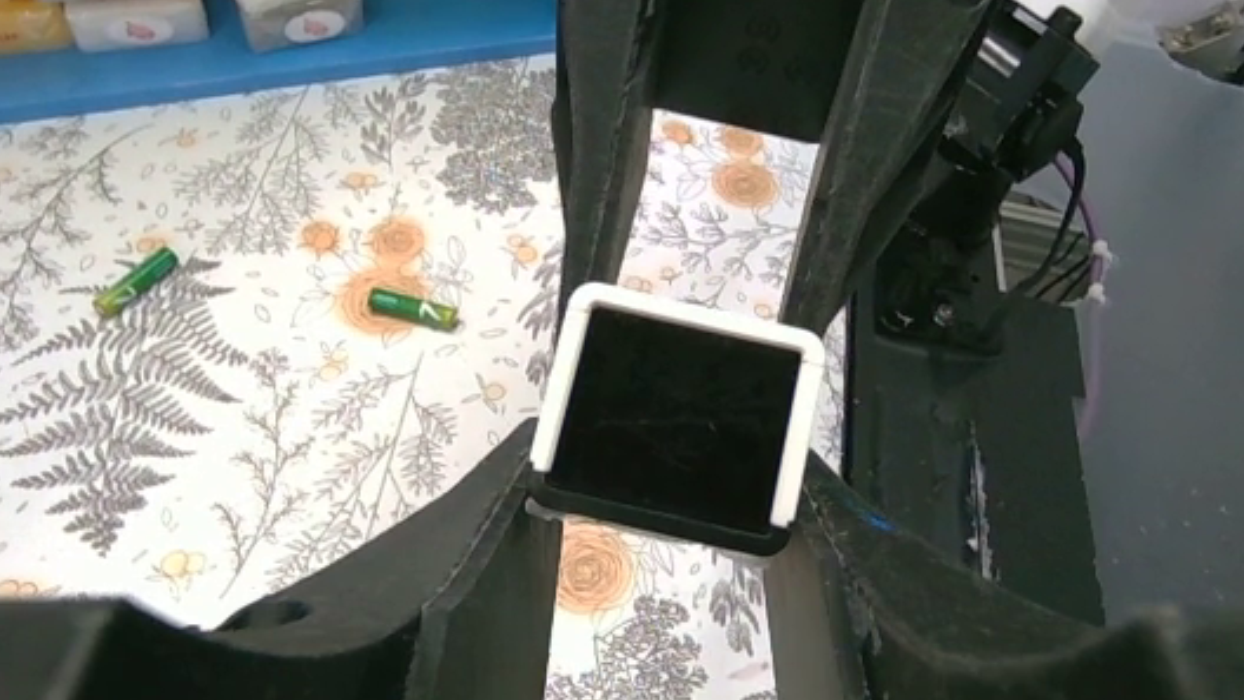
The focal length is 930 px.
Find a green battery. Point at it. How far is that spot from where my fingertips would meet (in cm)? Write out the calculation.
Where the fingertips would meet: pixel (661, 443), depth ≈ 14.9 cm
Green battery: pixel (161, 262), depth ≈ 44.6 cm
Ahead = object depth − fingertip depth = 44.6 − 14.9 = 29.7 cm
Right of the fingertips ≈ -24.6 cm
Down from the fingertips ≈ -5.1 cm
Distance = √(ahead² + right² + down²) = √(29.7² + (-24.6)² + (-5.1)²) = 38.9 cm
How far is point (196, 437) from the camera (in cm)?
40.0
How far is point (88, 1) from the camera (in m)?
0.502
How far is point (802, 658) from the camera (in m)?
0.097
